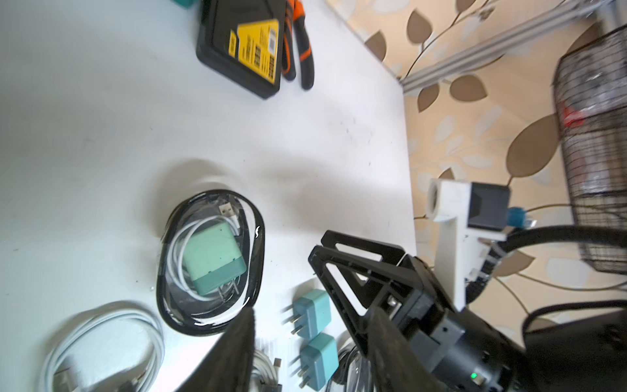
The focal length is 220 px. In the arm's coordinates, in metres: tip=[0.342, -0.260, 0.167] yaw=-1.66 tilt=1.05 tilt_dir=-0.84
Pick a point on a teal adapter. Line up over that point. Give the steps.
Teal adapter: pixel (212, 261)
Going straight down, the gripper lands at: (196, 287)
Gap right in the picture: about 0.008 m
Gap up in the picture: about 0.018 m
Picture right, in the arm's axes = (cos(yaw), sin(yaw)) = (cos(-1.66), sin(-1.66)) = (-0.089, -0.996)
Picture up, in the arm's axes = (-sin(yaw), cos(yaw)) = (0.996, -0.089)
Move = gap right * picture right + gap up * picture up = 0.008 * (-0.089, -0.996) + 0.018 * (0.996, -0.089) = (0.017, -0.010) m
Target = tip + move = (0.342, -0.260) + (0.017, -0.010) = (0.359, -0.270) m
Length of the move = sqrt(0.017^2 + (-0.010)^2) = 0.01972 m
Lined up before moving (within 0.02 m)? 0.01972 < 0.02, so yes
